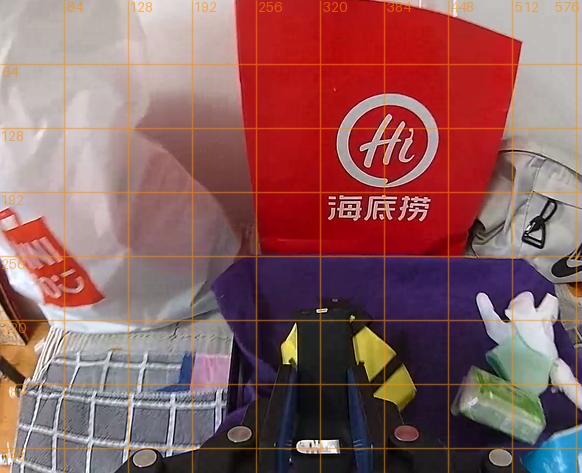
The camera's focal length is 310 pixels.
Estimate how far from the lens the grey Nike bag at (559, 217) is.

26.7 cm

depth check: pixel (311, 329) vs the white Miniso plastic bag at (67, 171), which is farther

the white Miniso plastic bag at (67, 171)

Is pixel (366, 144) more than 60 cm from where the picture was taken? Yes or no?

no

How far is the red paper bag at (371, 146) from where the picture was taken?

24.0 cm

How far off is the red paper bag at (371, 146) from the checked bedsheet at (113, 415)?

32.0 cm

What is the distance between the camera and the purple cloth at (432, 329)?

26.8 cm

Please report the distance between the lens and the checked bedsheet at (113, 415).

21.1 cm

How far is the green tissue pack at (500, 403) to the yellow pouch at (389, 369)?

9.3 cm

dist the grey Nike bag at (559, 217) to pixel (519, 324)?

15.9 cm

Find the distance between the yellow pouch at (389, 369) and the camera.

21.4 cm

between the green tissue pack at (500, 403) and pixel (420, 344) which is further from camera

pixel (420, 344)

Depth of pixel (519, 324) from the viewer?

22.1 cm

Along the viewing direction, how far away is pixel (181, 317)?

27.2 cm

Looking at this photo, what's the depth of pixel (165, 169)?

22.2 cm

